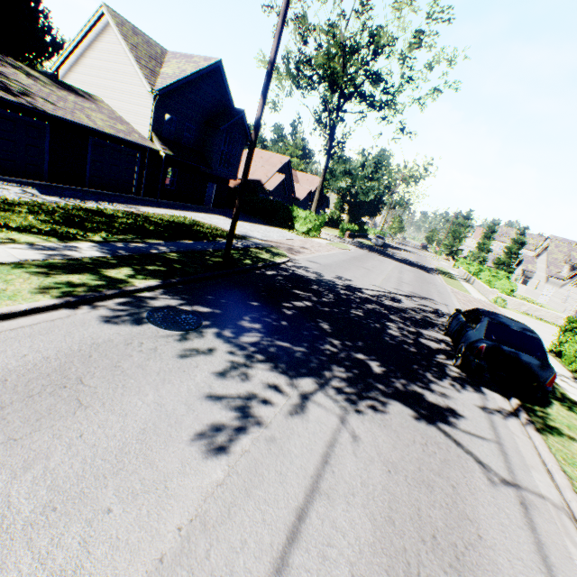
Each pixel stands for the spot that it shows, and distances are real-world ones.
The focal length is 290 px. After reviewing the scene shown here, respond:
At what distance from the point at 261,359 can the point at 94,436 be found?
2947 millimetres

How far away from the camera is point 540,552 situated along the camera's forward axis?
138 inches

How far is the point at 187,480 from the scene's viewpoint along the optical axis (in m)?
3.07

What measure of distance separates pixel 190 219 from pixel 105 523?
58.1ft

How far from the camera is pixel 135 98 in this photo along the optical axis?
19.9m

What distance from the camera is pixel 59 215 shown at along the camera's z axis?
10.5 metres

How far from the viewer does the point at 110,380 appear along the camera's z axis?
4059mm

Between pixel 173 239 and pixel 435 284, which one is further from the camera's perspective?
pixel 435 284

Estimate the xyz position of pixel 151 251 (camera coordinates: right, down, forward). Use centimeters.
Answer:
(-460, -126, 972)

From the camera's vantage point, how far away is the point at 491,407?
6637 mm

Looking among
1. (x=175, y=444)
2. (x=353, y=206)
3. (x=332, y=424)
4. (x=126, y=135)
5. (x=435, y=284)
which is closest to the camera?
(x=175, y=444)

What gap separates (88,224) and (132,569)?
11133 mm

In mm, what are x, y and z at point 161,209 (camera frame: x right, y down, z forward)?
(-8178, -5093, 18625)

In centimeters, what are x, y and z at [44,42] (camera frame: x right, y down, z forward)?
(-3429, -3454, 4056)

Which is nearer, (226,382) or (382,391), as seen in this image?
(226,382)

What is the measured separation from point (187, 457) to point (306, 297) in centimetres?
735

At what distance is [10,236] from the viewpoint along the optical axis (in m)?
7.67

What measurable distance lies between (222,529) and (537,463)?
568 centimetres

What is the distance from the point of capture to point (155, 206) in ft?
63.1

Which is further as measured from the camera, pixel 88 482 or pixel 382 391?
pixel 382 391

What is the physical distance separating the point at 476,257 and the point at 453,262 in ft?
66.3

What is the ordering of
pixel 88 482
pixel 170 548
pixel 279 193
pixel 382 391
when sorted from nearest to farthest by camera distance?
1. pixel 170 548
2. pixel 88 482
3. pixel 382 391
4. pixel 279 193

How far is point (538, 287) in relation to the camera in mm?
39469
